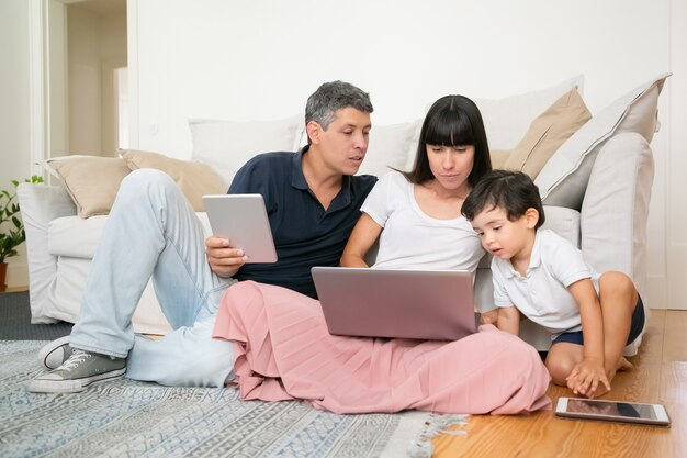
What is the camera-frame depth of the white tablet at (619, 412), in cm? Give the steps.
Edge pixels: (555, 406), (669, 416)
True size parallel to the image plane ≈ 23.4 cm
Size in the image = sqrt((669 - 555)^2 + (416 - 406)^2) = 114 px
Focal length ≈ 630 px
Distance from the camera = focal length * true size / size in the image = 630 * 23.4 / 114 = 129.3 cm
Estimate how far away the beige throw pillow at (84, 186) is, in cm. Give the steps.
Edge pixels: (49, 166), (128, 167)
True size parallel to the image plane ≈ 35.9 cm
Size in the image = sqrt((128 - 49)^2 + (167 - 166)^2) = 79 px
Distance from the camera = focal length * true size / size in the image = 630 * 35.9 / 79 = 286.3 cm
